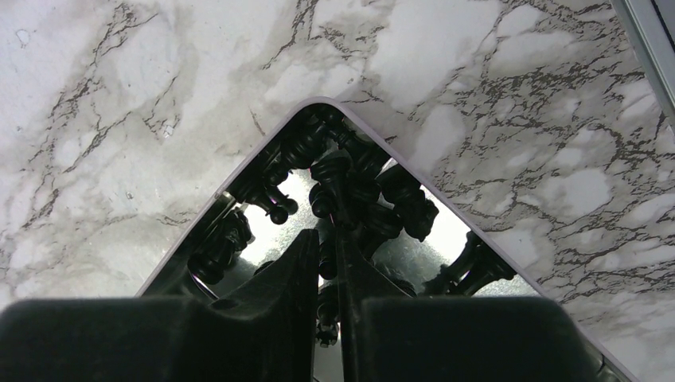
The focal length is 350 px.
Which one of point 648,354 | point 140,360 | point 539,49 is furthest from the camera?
point 648,354

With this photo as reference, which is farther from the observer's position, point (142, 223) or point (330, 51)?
point (142, 223)

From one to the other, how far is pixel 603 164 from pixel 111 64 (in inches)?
8.98

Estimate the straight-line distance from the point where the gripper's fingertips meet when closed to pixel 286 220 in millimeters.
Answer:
21

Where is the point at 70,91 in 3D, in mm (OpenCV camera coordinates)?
(-127, -48, 161)

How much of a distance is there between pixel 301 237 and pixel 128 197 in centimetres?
10.0

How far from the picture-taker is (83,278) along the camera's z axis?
0.182m

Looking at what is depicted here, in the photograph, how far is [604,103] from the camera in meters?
0.147

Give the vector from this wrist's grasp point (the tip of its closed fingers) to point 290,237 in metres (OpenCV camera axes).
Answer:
(-0.019, 0.003, 0.020)

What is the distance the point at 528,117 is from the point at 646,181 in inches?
2.41

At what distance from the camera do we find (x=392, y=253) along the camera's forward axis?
16.7 cm

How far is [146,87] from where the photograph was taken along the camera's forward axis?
0.159 metres

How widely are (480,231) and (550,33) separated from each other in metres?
0.089

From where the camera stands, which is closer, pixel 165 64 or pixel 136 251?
pixel 165 64

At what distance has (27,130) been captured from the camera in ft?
0.547

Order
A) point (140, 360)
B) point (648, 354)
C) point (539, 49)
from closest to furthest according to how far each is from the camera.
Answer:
1. point (140, 360)
2. point (539, 49)
3. point (648, 354)

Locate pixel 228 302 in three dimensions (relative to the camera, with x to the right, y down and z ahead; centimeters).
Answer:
(-2.3, 2.3, 7.3)

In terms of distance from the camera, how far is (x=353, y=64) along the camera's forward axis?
0.151 meters

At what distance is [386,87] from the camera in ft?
0.498

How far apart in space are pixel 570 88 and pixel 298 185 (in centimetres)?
12.6

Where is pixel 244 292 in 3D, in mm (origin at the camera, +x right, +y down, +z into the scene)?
(-22, 23, 81)

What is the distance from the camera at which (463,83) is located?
14.9 cm

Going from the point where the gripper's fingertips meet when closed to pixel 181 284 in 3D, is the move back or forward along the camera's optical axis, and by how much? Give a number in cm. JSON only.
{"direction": "forward", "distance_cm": 2.3}

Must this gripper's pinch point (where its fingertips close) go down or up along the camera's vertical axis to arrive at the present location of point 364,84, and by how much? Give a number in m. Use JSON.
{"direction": "up", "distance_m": 0.067}

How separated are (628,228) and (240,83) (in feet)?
0.622

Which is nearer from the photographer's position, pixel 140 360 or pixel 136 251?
pixel 140 360

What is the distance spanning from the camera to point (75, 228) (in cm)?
17.6
